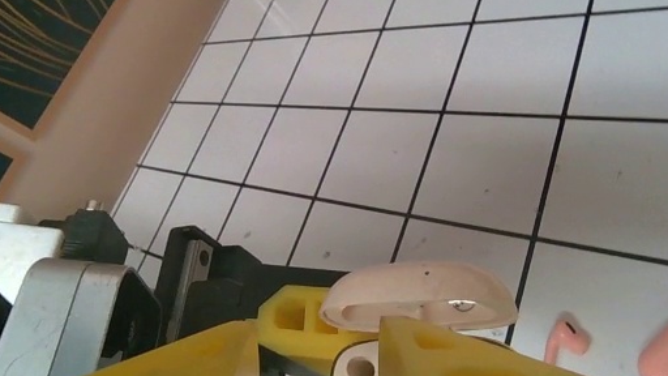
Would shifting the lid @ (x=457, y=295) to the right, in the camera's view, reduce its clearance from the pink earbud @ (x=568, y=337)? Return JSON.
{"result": "yes"}
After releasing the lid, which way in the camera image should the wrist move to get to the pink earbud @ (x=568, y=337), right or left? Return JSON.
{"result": "right"}
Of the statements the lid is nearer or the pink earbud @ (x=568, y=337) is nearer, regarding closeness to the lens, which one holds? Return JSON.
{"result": "the lid is nearer"}
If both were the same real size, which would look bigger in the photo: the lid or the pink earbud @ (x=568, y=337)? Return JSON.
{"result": "the lid"}
